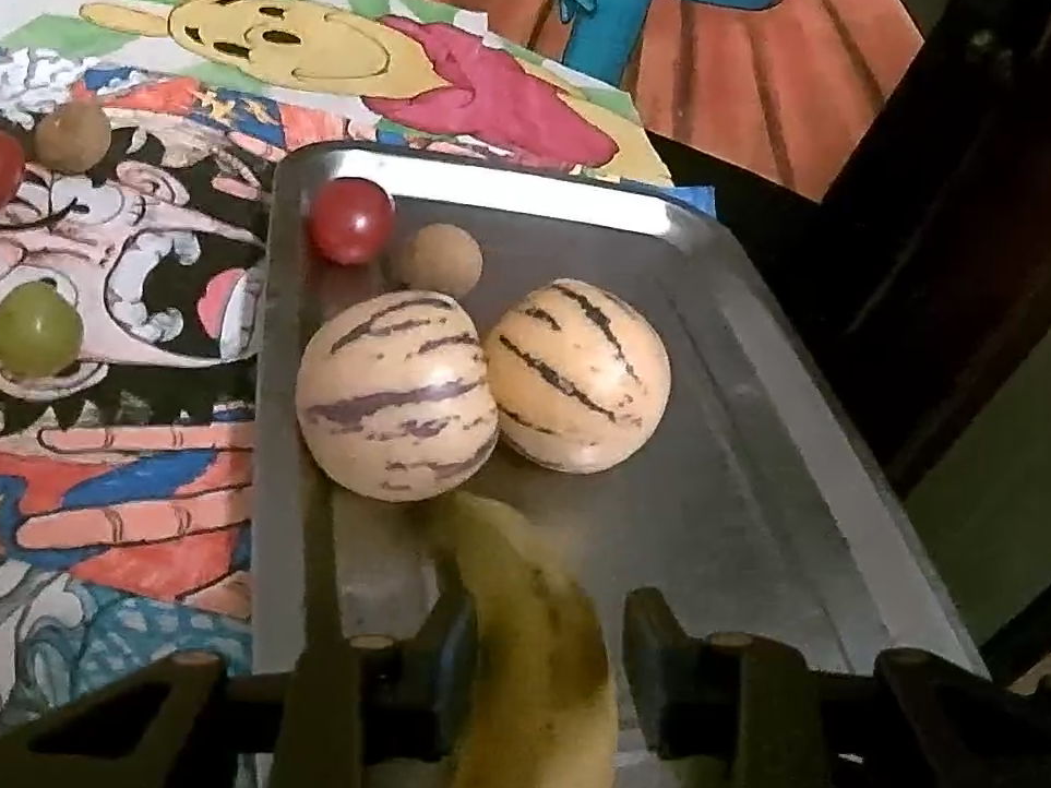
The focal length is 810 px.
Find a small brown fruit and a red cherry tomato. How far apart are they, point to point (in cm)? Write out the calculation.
Small brown fruit: at (439, 261), depth ≈ 26.8 cm
Red cherry tomato: at (351, 219), depth ≈ 26.5 cm
Offset in the image plane ≈ 3.3 cm
Depth offset = 26.8 − 26.5 = 0.3 cm
Straight-line distance = √(offset in the image plane² + depth offset²) = √(3.3² + 0.3²) = 3.3 cm
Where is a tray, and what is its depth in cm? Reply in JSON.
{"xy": [761, 441], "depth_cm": 28.1}
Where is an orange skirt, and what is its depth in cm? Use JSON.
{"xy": [718, 69], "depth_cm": 79.9}
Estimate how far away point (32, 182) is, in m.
0.238
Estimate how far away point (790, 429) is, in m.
0.291
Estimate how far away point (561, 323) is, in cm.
21.0
